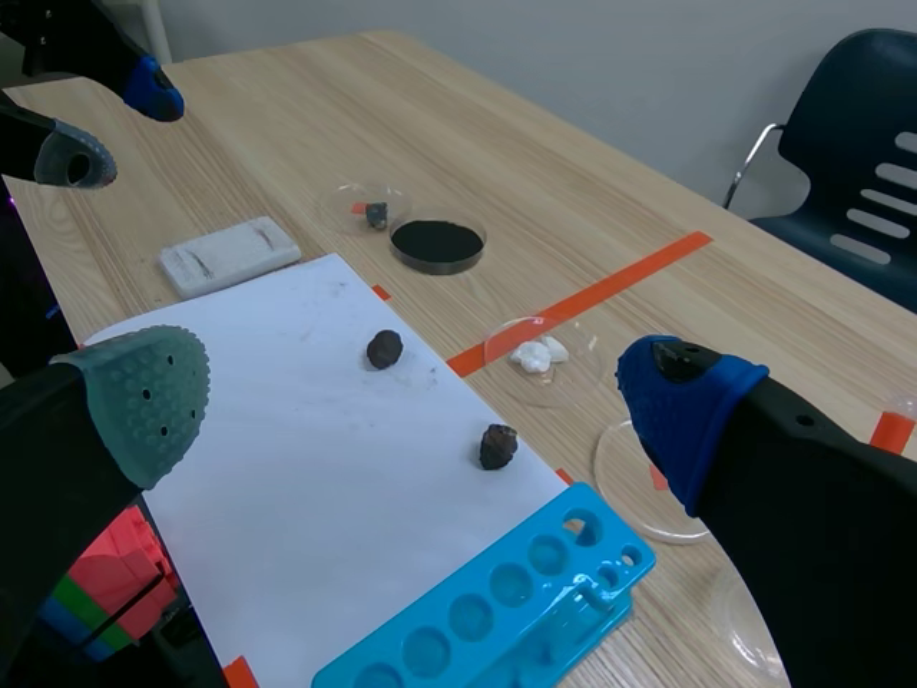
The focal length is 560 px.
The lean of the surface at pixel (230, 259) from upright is 87 degrees.
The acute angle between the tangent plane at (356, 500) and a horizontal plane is 0 degrees.
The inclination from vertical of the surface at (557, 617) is 19 degrees.
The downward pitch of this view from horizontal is 46 degrees.
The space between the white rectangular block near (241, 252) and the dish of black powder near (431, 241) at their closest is 83 mm.
